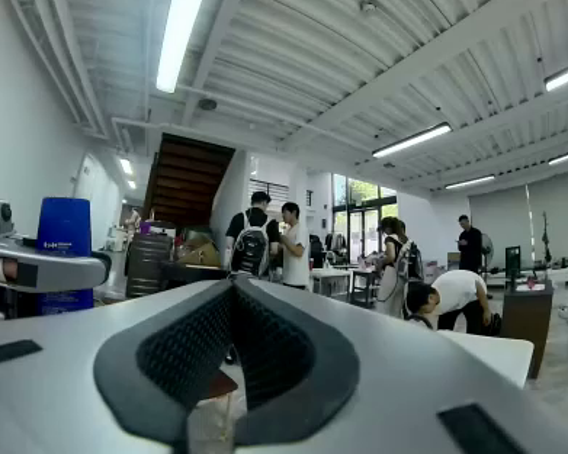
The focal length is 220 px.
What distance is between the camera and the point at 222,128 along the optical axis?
2880mm

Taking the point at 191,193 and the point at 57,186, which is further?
the point at 191,193

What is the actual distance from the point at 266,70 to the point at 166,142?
212.4 centimetres

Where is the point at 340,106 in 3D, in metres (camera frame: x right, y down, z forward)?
(0.736, -1.391, 2.391)

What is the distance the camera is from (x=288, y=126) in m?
3.053

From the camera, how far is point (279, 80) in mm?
2019

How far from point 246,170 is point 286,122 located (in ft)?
3.146

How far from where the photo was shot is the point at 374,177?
488.9 centimetres

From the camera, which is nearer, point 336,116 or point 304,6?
point 304,6

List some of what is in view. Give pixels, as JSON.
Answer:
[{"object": "blue bottle", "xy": [66, 232]}]

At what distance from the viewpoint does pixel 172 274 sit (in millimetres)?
2159

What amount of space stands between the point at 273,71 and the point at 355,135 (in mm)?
1867

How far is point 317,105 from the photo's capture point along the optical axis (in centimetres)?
247.9

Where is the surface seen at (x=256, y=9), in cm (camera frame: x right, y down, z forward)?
(-12.0, -161.2, 113.5)

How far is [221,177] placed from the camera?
3928mm

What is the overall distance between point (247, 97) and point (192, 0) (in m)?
1.585

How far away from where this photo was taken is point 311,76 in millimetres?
1956

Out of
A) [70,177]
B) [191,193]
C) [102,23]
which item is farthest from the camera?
[191,193]
